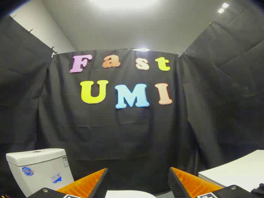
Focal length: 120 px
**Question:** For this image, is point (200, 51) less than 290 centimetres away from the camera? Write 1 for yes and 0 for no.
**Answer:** 1

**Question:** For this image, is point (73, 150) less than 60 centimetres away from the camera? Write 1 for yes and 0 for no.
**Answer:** 0

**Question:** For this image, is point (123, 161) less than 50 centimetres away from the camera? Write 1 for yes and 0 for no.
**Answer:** 0

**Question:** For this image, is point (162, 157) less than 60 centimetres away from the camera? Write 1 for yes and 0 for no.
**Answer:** 0

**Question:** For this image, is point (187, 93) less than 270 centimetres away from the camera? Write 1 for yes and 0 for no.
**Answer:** 1

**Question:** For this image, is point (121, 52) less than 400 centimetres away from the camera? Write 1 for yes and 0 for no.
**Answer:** 1

